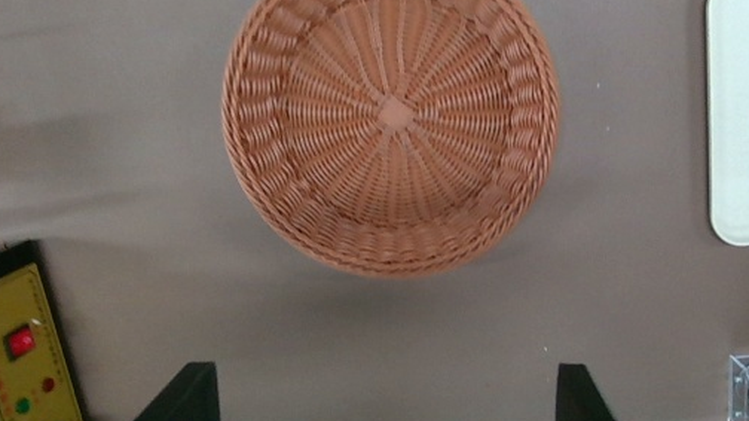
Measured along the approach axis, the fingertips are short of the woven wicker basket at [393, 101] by 39 cm.
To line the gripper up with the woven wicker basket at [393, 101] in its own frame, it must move 7 cm up.
